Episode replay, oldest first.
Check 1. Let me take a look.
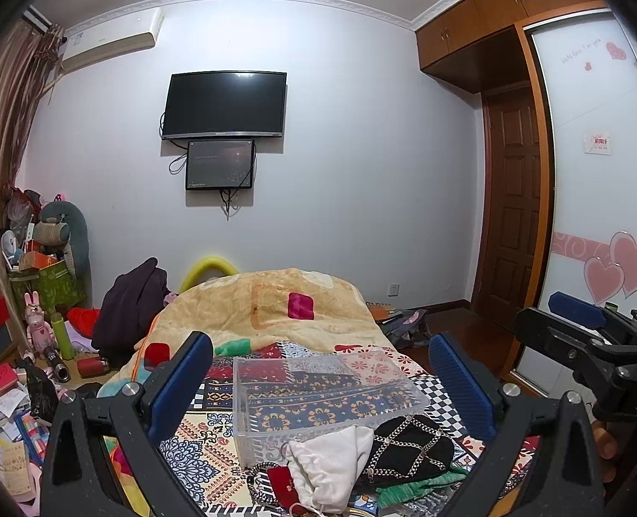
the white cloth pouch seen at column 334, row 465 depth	202 millimetres.
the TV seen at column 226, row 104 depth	1246 millimetres.
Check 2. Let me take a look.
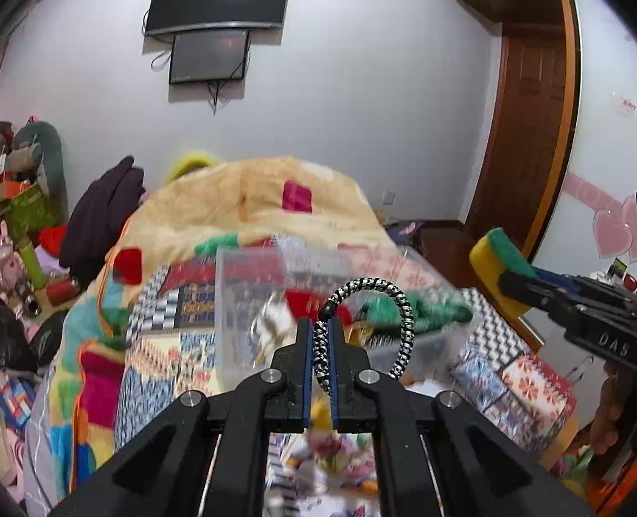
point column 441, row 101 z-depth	1479 millimetres.
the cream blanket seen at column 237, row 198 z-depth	625 millimetres.
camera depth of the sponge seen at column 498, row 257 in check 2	147 millimetres.
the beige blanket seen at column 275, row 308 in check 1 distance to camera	775 millimetres.
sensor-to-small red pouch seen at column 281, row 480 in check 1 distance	201 millimetres.
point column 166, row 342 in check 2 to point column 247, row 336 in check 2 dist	92 millimetres.
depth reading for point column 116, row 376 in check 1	486 millimetres.
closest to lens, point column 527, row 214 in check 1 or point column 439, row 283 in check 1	Point column 527, row 214 in check 1.
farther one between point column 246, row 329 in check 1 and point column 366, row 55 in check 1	Point column 366, row 55 in check 1.
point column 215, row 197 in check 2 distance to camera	616 millimetres.
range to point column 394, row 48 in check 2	1186 millimetres.
